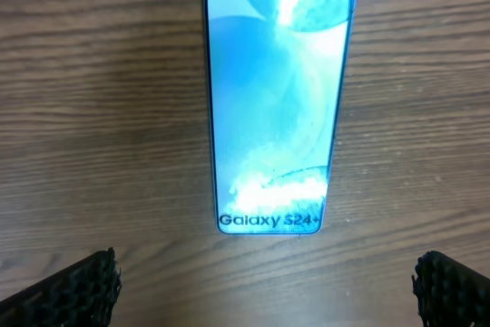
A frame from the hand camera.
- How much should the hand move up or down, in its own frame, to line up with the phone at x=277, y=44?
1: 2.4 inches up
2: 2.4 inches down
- 1
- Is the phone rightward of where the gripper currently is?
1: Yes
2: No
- 1
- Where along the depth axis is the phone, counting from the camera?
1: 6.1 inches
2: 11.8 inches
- 1
